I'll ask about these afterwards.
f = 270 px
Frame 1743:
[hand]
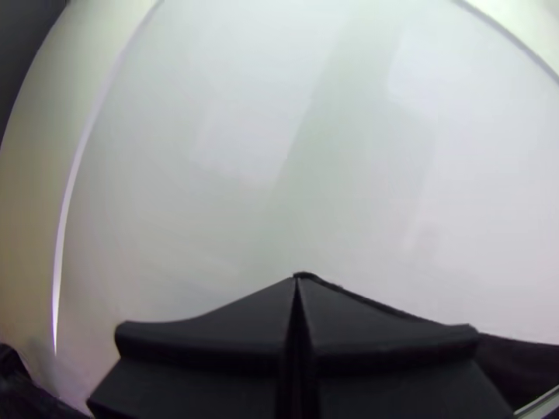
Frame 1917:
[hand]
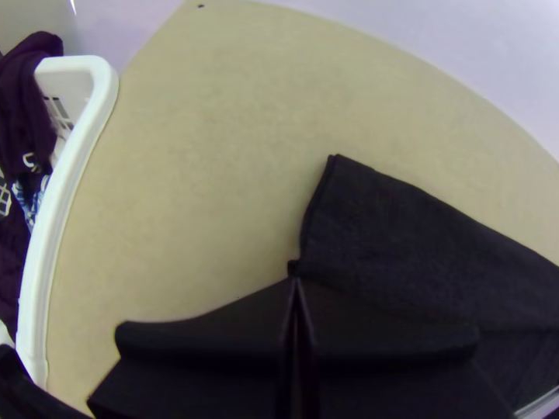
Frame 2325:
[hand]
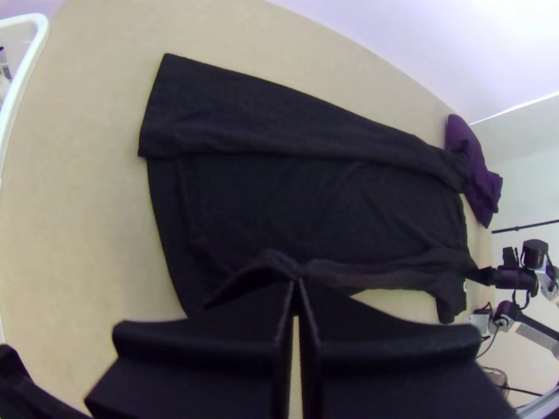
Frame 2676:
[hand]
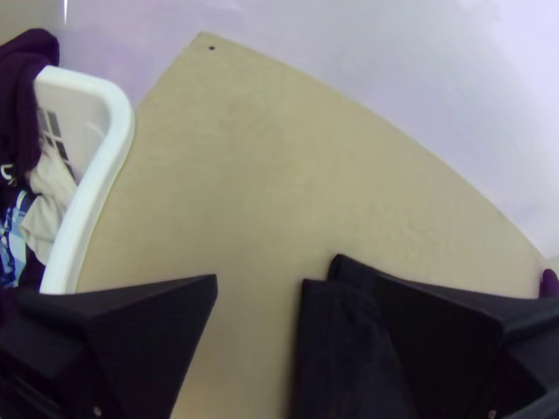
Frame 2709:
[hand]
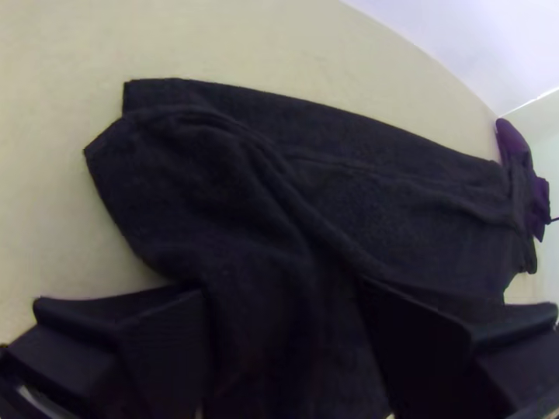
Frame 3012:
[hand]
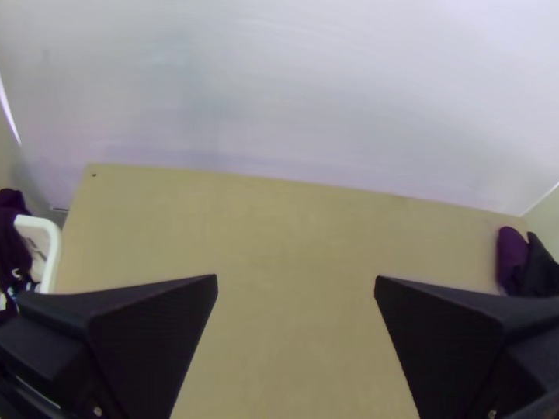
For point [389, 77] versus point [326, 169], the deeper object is point [326, 169].
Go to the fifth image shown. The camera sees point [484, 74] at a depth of 57.5 centimeters.
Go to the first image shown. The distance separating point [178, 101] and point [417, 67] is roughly 49.4 centimeters.
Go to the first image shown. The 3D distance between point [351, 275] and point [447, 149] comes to 31.3 centimeters.
